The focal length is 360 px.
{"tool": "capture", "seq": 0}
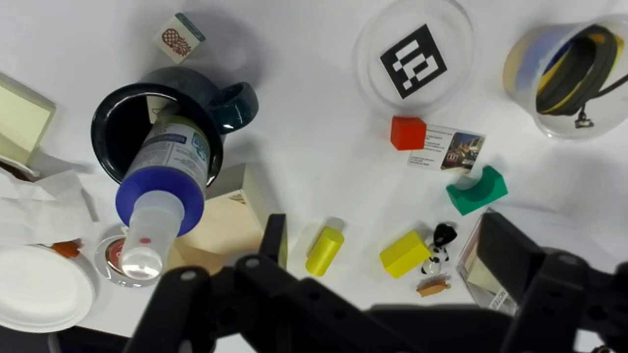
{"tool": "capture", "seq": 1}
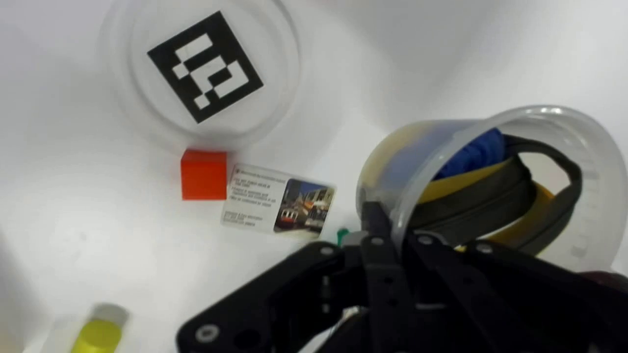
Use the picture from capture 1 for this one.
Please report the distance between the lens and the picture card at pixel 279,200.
Looks like 29.3 cm.
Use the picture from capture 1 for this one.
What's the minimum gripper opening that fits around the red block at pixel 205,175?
Maybe 3.0 cm.
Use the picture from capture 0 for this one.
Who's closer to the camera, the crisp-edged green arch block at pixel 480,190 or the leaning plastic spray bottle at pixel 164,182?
The leaning plastic spray bottle sits closer.
